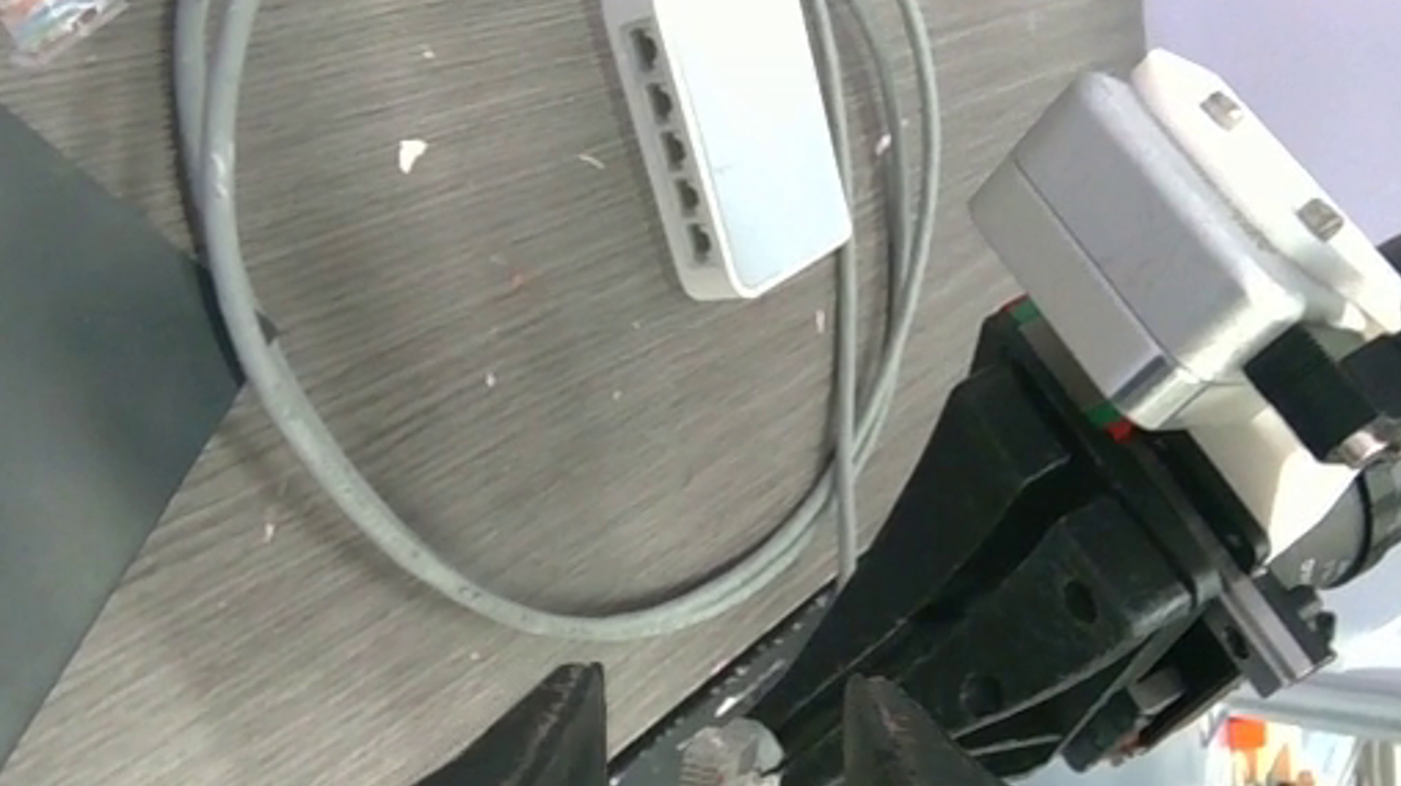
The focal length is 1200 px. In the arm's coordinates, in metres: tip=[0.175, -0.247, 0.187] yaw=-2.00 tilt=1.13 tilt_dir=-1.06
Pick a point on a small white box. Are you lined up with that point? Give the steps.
Small white box: pixel (701, 9)
Going straight down, the gripper lands at: (107, 596)
Error right in the image ≈ 0.163 m
Error up in the image ≈ 0.165 m
Image right, in the arm's axes = (cos(yaw), sin(yaw)) = (cos(-2.00), sin(-2.00)) = (-0.416, -0.909)
Image up, in the arm's axes = (-sin(yaw), cos(yaw)) = (0.909, -0.416)
Move = error right × image right + error up × image up = 0.163 × (-0.416, -0.909) + 0.165 × (0.909, -0.416) = (0.082, -0.217) m
New position = tip + move = (0.175, -0.247) + (0.082, -0.217) = (0.257, -0.464) m
Distance to move = √(0.082² + (-0.217)²) = 0.232 m
Lined up (within 0.02 m)? 0.232 ≥ 0.02, so no
